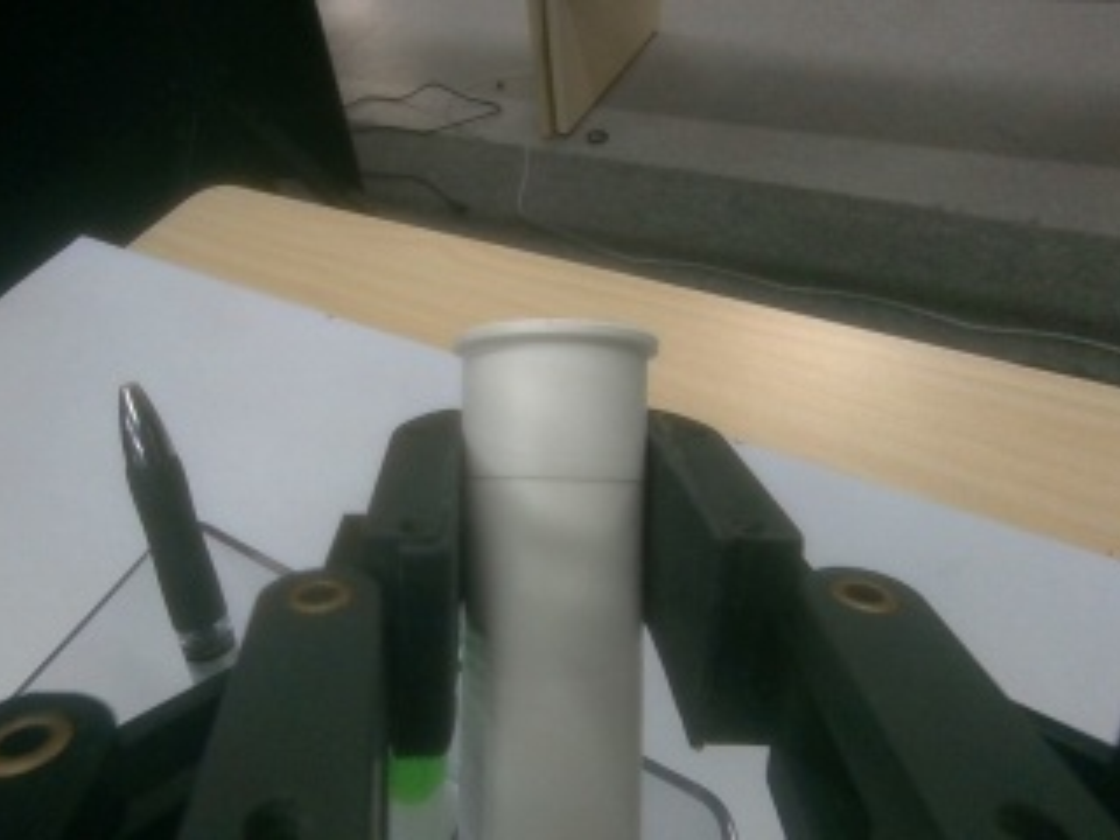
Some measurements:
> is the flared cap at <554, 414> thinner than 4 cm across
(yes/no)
Yes.
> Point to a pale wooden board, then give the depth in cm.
<862, 369>, 32.7 cm
